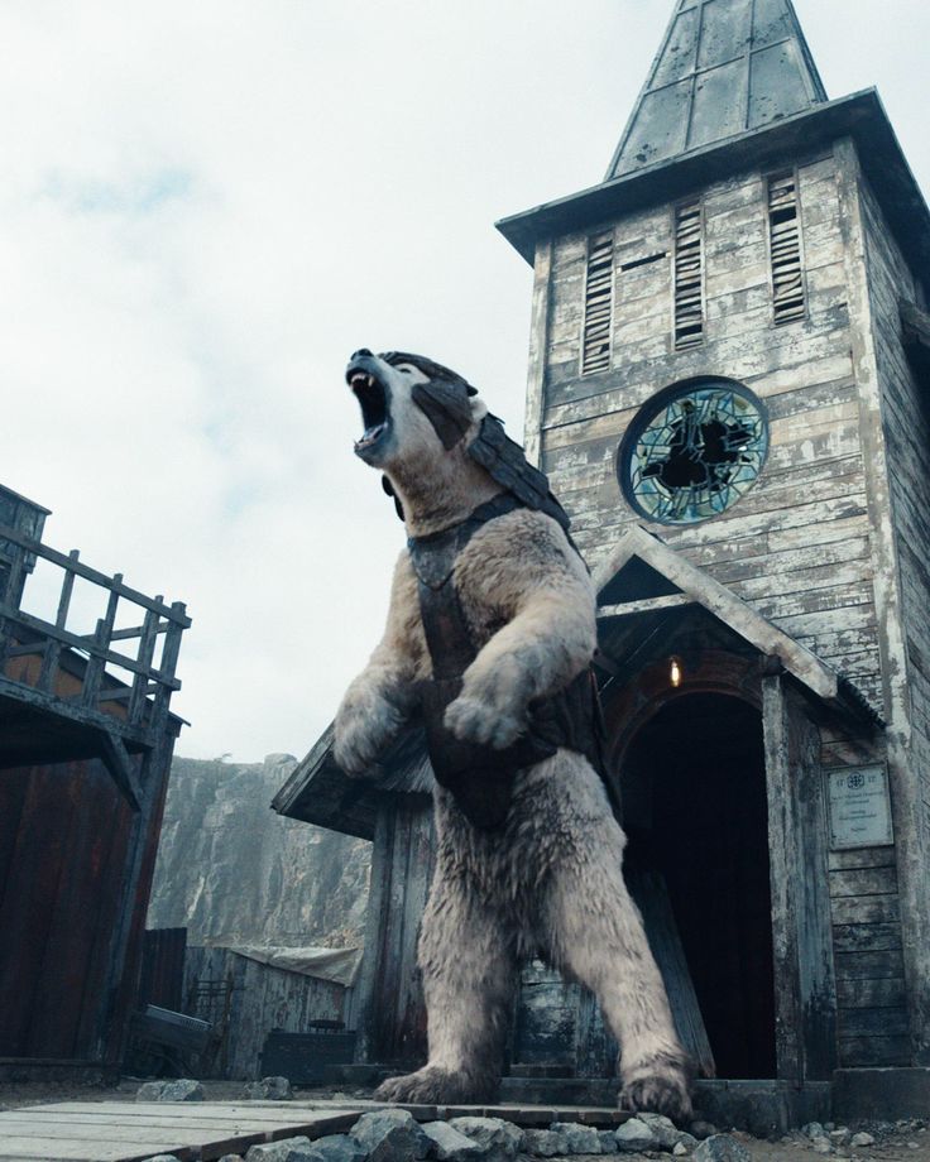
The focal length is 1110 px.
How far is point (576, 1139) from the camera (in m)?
3.529
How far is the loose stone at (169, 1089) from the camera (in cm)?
614.1
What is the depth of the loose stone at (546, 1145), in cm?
346.3
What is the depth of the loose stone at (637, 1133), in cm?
359.8
